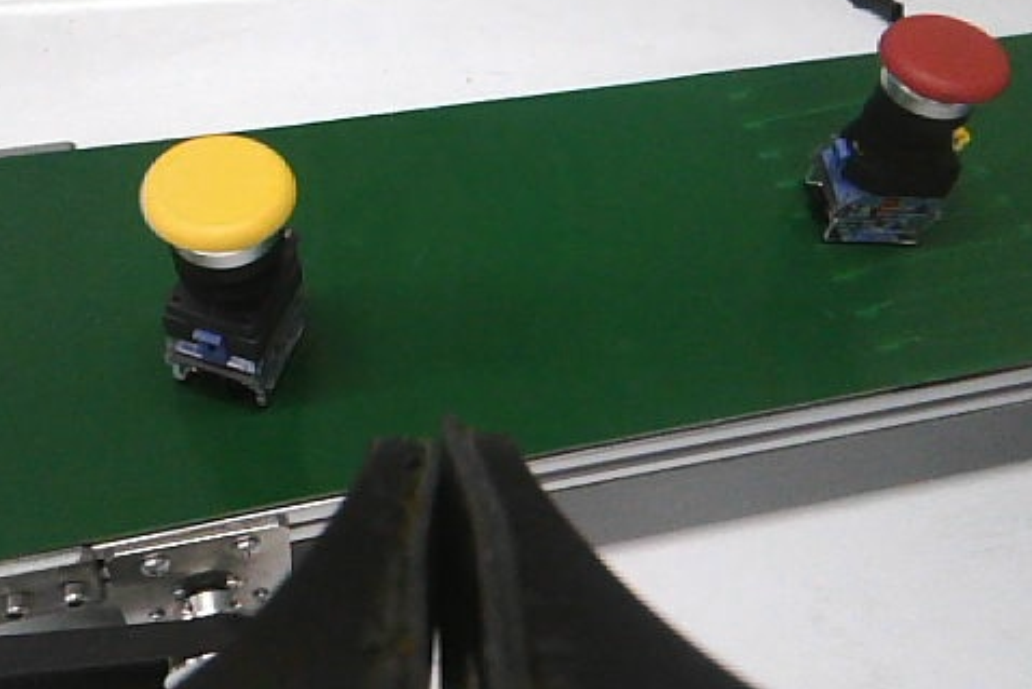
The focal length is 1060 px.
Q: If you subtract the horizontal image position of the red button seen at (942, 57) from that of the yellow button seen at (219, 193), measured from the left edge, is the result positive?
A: No.
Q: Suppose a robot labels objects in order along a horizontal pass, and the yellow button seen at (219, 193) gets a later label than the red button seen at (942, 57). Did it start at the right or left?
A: Right.
